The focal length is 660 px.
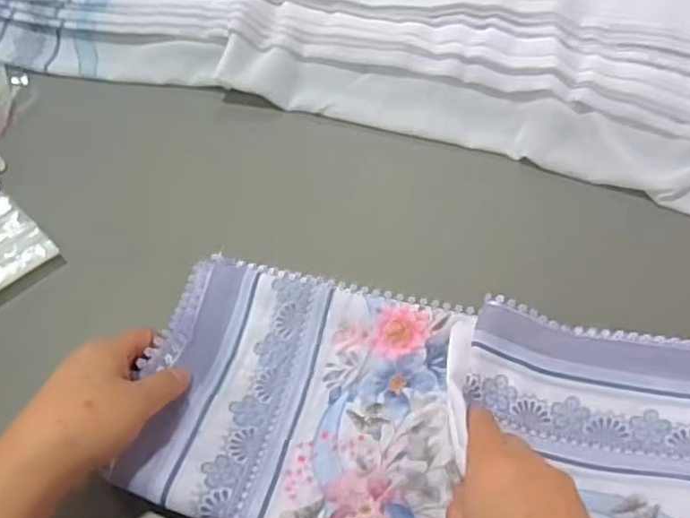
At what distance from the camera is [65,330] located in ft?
1.64

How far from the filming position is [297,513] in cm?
37.1

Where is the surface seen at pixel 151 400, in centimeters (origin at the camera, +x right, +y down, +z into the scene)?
(-11.0, 8.1, 37.5)

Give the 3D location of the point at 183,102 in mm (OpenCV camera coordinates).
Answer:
(-144, -139, 594)

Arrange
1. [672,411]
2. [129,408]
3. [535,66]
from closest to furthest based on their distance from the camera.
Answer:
1. [129,408]
2. [672,411]
3. [535,66]

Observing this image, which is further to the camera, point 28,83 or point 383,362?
point 28,83

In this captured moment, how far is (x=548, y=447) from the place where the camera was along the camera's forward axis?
410 millimetres

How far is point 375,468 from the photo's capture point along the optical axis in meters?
0.40

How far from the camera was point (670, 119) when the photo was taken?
53.9 cm

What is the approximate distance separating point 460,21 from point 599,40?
0.397ft

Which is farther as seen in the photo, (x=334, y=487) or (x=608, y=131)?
(x=608, y=131)

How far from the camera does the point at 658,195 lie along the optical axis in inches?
20.89

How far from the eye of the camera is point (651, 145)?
0.54m

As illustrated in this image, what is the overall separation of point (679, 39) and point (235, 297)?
1.445ft

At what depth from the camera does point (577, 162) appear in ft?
1.81

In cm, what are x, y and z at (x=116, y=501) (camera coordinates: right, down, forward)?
(-13.6, 14.5, 39.1)

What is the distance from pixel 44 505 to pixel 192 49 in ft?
1.39

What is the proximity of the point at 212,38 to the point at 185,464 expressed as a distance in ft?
1.29

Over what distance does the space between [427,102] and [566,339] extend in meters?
0.25

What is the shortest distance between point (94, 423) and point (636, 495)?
311 millimetres

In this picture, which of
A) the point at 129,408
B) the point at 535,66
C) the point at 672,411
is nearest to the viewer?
the point at 129,408

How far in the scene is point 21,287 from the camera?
0.48m

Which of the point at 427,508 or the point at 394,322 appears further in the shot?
the point at 394,322
